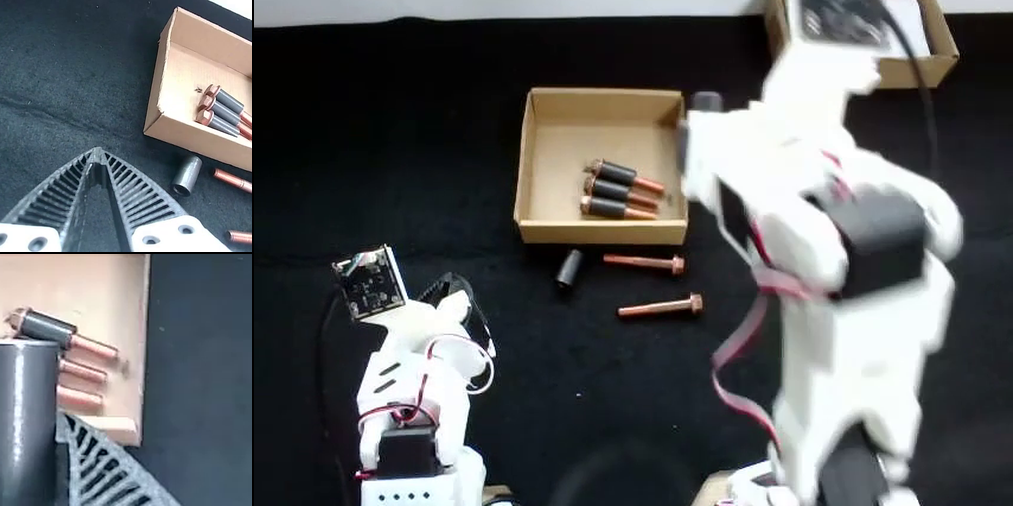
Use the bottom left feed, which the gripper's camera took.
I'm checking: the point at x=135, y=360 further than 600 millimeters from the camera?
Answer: no
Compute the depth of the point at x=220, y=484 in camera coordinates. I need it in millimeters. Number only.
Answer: 378
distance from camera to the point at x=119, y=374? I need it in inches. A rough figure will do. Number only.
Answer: 16
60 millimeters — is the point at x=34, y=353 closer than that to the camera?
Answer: no
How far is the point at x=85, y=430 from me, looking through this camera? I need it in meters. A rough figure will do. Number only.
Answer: 0.13
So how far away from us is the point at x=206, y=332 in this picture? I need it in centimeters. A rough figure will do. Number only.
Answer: 41
